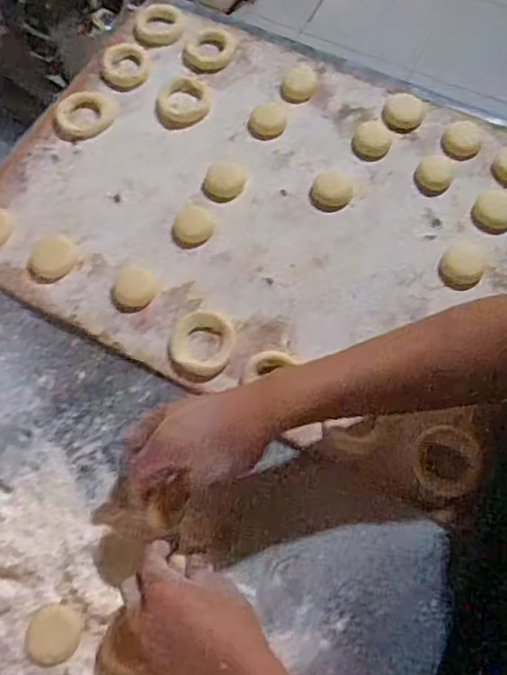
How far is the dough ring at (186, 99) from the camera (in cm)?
68.3
